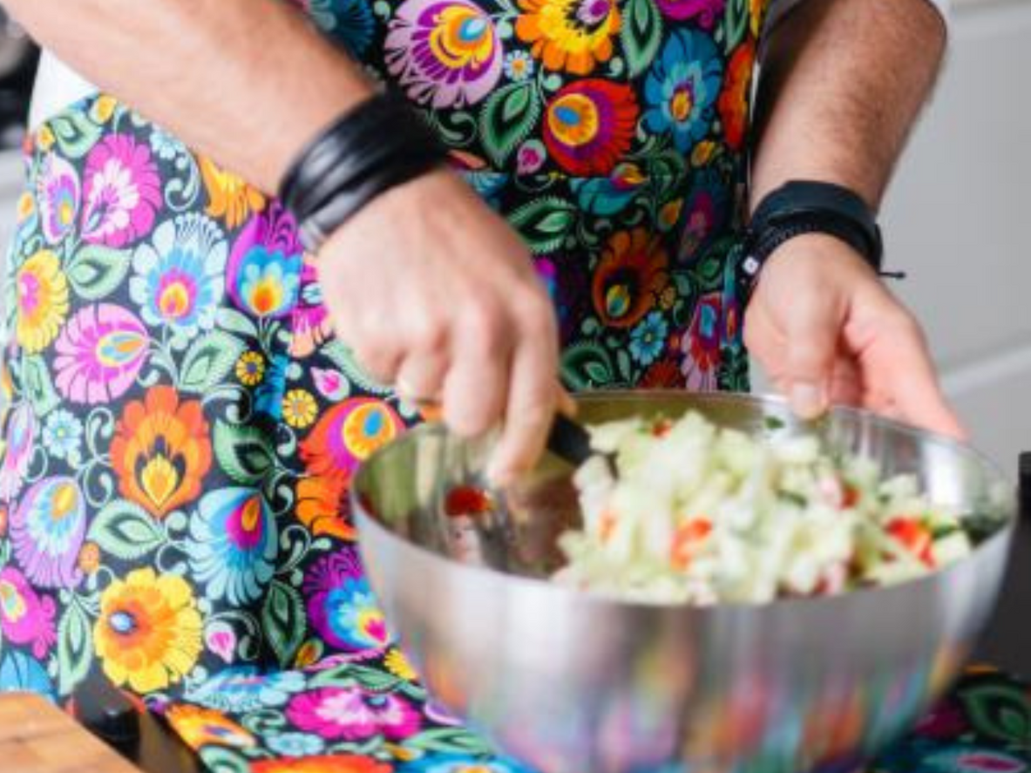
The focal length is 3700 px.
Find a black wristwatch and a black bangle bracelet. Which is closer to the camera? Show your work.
Black wristwatch: pixel (806, 221), depth ≈ 194.0 cm
Black bangle bracelet: pixel (356, 165), depth ≈ 163.3 cm
Compare the depths: 163.3 < 194.0
Closer to the camera: black bangle bracelet
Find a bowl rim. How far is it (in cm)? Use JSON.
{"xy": [713, 611], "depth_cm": 140.9}
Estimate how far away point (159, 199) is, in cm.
194.6
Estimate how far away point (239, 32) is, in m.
1.696
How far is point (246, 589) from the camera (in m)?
1.908
